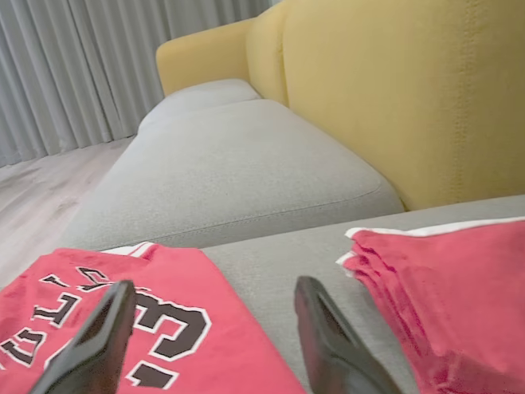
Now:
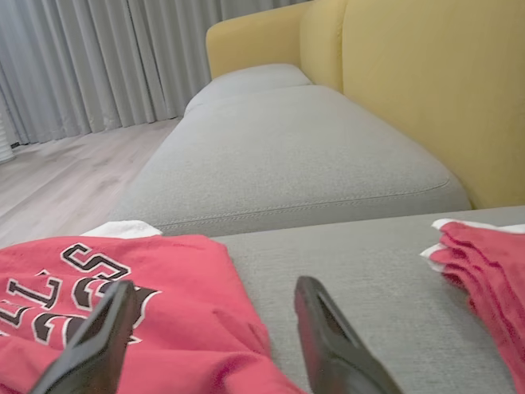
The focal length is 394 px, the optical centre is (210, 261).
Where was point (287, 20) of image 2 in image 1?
[233, 37]
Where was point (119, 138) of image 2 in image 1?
[76, 159]
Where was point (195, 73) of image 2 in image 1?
[148, 92]
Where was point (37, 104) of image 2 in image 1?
out of view
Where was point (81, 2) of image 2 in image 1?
[28, 26]
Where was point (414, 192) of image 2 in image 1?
[349, 199]
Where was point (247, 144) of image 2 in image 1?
[193, 162]
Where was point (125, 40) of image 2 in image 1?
[75, 62]
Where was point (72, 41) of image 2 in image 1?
[22, 65]
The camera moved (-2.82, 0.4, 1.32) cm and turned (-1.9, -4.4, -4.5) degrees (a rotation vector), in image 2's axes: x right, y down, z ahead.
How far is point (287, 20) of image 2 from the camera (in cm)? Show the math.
Match in image 1: (233, 37)
Lens distortion: small
With the camera's turn undone = (233, 37) rotated by (1.9, 4.4, 4.5) degrees = (283, 21)
Shift in x = 283 - 287 = -4 px, too small to triangulate
Depth ~ 244.4 cm
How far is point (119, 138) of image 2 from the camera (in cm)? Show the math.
Match in image 1: (76, 159)
Lens distortion: small
With the camera's turn undone = (76, 159) rotated by (1.9, 4.4, 4.5) degrees = (117, 138)
Shift in x = 117 - 119 = -2 px, too small to triangulate
Depth ~ 320.6 cm
